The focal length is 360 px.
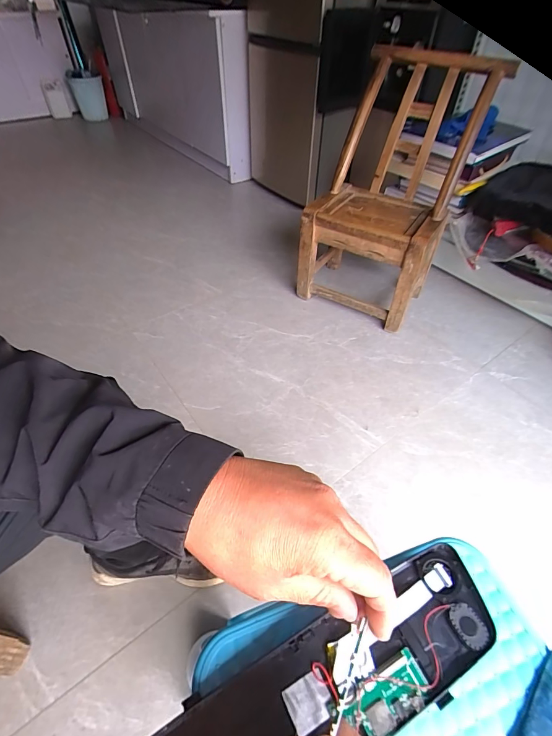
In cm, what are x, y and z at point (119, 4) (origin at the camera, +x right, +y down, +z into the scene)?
(-72.2, -168.3, 164.7)

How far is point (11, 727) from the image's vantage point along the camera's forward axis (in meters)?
0.566

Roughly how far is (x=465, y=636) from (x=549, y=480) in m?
0.777

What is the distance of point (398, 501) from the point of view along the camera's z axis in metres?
0.807

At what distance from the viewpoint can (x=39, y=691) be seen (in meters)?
0.593

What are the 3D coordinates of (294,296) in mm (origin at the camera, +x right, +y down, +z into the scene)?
(67, -264, 1314)

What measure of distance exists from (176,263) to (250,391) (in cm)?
81.8

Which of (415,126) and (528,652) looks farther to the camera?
(415,126)

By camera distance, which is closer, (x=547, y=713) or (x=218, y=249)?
(x=547, y=713)

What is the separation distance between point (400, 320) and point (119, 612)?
101.5 cm

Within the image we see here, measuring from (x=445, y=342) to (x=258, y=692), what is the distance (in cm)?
108.9

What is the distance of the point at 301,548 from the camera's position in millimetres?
190

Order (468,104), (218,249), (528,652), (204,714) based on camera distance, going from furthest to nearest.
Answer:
1. (218,249)
2. (468,104)
3. (528,652)
4. (204,714)

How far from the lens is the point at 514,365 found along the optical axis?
1064 millimetres

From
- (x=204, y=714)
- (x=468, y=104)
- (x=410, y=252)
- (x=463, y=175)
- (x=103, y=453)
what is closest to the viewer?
(x=103, y=453)

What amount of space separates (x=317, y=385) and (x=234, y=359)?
0.269 meters

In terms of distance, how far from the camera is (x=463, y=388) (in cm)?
101.5

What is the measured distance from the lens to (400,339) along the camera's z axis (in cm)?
115.3

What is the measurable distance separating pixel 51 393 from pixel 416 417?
89.3cm

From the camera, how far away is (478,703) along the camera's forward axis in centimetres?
25.3

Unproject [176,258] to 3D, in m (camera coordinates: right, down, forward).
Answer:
(-0.439, -0.479, 1.564)

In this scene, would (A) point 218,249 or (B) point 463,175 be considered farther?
(A) point 218,249

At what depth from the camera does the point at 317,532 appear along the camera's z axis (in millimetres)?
193
